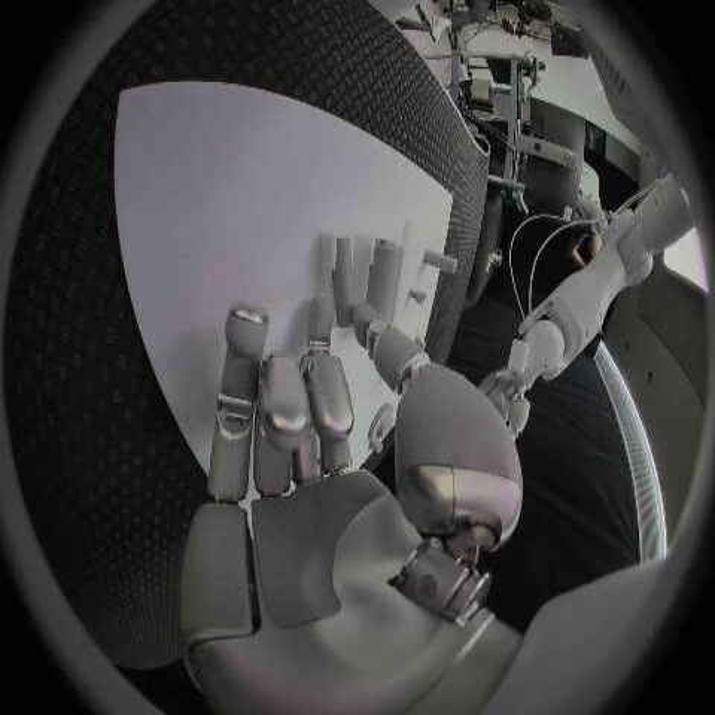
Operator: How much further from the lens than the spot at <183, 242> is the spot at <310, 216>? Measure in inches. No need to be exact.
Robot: Approximately 2 in
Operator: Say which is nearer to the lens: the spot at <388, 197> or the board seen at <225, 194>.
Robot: The board seen at <225, 194>
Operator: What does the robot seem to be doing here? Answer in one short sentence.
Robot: It seems to be reaching for small blocks on a flat white surface.
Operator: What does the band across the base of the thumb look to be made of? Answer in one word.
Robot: Metal
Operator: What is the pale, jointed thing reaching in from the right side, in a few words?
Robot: Another robot arm and hand
